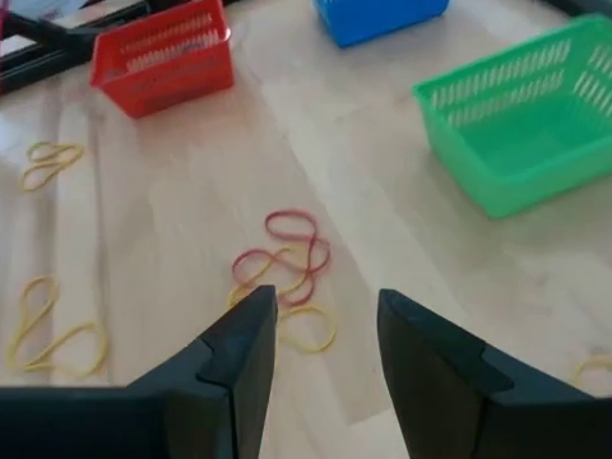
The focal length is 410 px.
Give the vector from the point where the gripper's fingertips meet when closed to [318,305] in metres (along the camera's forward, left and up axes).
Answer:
(0.174, -0.002, -0.033)

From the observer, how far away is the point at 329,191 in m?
0.340

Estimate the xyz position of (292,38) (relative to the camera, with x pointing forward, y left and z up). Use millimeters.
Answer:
(489, 16, 226)

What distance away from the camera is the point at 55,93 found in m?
0.527

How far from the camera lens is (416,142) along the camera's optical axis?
35.4 centimetres

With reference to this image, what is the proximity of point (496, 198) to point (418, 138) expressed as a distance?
10.9 centimetres

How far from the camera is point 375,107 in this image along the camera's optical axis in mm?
390

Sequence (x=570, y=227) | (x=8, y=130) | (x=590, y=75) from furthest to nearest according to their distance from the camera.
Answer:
(x=8, y=130) → (x=590, y=75) → (x=570, y=227)

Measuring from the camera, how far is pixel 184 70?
16.55 inches

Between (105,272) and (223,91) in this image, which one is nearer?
(105,272)

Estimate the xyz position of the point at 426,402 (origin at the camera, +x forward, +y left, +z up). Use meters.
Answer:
(0.077, -0.022, -0.032)

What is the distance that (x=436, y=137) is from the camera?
0.311m

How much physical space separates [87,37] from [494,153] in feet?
1.724

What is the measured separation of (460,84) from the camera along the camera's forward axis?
318 millimetres

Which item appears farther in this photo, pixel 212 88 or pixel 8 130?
pixel 8 130

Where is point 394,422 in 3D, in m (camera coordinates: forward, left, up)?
(0.234, -0.050, -0.109)

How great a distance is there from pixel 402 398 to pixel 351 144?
302 mm

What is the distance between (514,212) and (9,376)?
0.387 metres

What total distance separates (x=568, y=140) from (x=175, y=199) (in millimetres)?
326

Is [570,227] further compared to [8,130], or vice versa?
[8,130]

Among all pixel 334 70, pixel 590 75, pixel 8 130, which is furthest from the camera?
pixel 8 130

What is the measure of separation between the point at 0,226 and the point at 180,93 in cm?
22.5

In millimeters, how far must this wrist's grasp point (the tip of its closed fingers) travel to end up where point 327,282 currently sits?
185

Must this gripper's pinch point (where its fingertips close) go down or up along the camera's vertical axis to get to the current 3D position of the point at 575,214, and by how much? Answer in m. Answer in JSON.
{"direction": "up", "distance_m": 0.029}

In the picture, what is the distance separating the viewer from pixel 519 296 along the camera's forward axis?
0.262 m

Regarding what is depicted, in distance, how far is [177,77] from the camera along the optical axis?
0.424 metres

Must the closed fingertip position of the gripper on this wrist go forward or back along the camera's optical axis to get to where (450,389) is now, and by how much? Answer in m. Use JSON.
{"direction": "back", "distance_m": 0.041}
